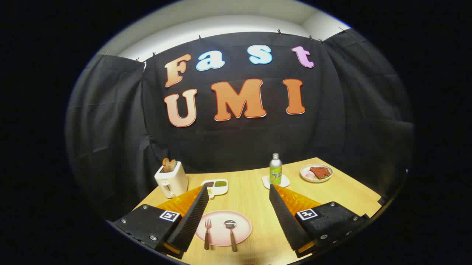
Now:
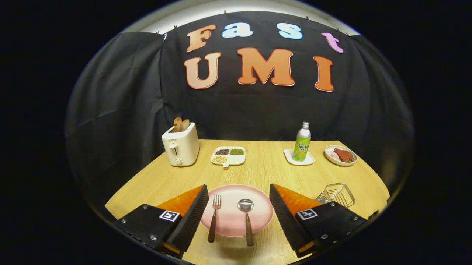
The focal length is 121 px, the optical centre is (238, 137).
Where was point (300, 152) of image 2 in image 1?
[274, 178]
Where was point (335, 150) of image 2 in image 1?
[311, 169]
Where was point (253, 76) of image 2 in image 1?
[227, 111]
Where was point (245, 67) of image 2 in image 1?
[220, 103]
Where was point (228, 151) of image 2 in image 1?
[213, 183]
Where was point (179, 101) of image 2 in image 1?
[164, 137]
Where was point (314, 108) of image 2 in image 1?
[288, 132]
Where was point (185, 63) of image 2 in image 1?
[165, 100]
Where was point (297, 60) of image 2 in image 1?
[267, 87]
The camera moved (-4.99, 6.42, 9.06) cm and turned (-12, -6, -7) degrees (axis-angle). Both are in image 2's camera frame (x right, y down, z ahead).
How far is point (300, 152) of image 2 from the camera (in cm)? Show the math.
In image 1: (274, 178)
Lens distortion: too large to triangulate
Estimated depth ~ 45.1 cm
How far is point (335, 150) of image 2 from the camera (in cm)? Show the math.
In image 1: (311, 169)
Lens distortion: too large to triangulate
Estimated depth ~ 47.7 cm
